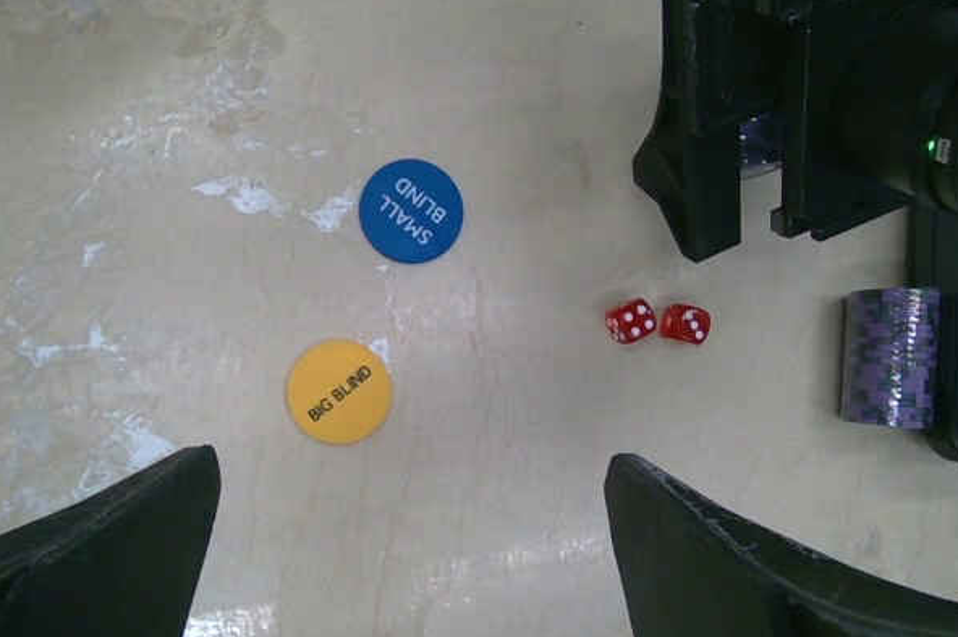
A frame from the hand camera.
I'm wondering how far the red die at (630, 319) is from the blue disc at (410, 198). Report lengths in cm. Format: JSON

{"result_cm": 11.8}

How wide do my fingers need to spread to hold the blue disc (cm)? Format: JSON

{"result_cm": 4.8}

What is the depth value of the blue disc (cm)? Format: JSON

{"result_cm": 32.7}

